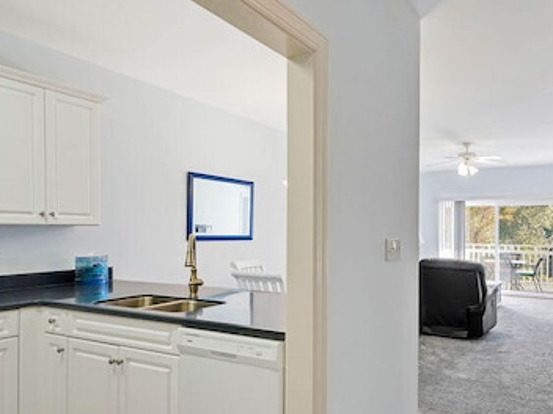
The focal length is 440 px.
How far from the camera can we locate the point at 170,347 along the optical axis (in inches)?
86.5

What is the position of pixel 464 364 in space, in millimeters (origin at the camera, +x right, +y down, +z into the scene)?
(1799, 1515, 3850)

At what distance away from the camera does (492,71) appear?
3.36 meters

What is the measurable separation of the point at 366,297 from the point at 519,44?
86.3 inches

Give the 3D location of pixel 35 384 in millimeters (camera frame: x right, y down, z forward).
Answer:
(-1396, 1072, 2829)

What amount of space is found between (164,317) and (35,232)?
1755 mm

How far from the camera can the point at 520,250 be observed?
26.8 feet

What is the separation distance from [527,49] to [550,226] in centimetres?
627

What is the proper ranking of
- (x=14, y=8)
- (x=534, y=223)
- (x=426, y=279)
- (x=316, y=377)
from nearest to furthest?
(x=316, y=377), (x=14, y=8), (x=426, y=279), (x=534, y=223)

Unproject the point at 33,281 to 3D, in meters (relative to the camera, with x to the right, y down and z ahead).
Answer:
(-1.66, 0.54, 3.41)

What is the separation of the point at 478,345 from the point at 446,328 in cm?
50

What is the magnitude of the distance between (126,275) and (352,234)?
274cm

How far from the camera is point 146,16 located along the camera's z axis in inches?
117

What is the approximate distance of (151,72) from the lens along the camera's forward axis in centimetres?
405

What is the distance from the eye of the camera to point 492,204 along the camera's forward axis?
8524 millimetres

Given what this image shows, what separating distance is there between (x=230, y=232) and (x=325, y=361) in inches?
142

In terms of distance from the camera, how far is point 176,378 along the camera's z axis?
2.14 meters

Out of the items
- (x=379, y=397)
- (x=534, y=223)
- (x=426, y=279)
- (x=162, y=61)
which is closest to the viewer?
(x=379, y=397)

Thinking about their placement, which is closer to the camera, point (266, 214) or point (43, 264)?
point (43, 264)

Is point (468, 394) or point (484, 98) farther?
point (484, 98)

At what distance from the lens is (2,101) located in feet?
10.1

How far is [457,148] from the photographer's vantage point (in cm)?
639

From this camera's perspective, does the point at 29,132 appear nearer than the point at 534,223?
Yes
